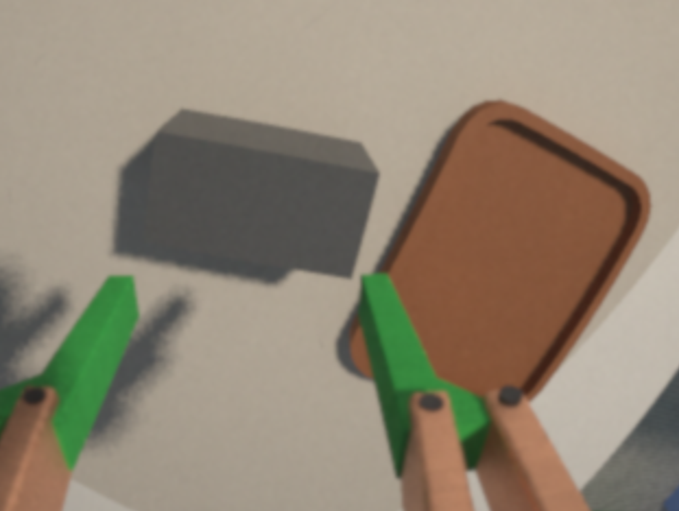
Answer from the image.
Work out how far the surface at column 12, row 302 is from the camera's viewpoint.
1. 50cm
2. 92cm
3. 15cm
4. 27cm
4
In this picture, how far from the camera is the tray at pixel column 511, row 250?
1. 50cm
2. 28cm
2
Please tell me the depth of the block at pixel column 260, row 193 as seen from the camera.
1. 10cm
2. 20cm
2
Is the surface at column 51, row 84 set back farther from the camera than the surface at column 31, row 339?
1. Yes
2. No
2
The surface at column 610, row 394 and the tray at pixel column 511, row 250: distance?
1. 26cm
2. 10cm
3. 40cm
4. 16cm
4
Let me know whether the surface at column 276, row 420 is farther from the camera than 20cm.
1. No
2. Yes
2
